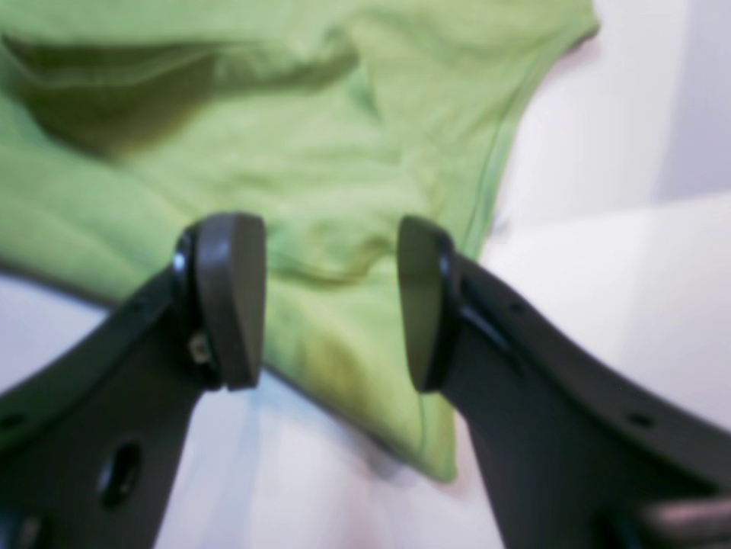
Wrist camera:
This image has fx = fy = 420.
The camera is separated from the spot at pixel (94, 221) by 16.3 centimeters.
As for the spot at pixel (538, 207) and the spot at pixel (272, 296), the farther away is the spot at pixel (538, 207).
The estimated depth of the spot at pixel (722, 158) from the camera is 25.4 centimeters.
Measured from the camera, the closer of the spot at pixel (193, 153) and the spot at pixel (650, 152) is the spot at pixel (193, 153).
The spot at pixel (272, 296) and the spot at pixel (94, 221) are 7.9 centimeters apart.
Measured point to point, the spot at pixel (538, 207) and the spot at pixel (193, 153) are 16.9 centimeters apart.
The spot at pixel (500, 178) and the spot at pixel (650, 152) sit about 9.6 centimeters from each other.
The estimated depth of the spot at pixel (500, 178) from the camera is 21.4 centimeters.
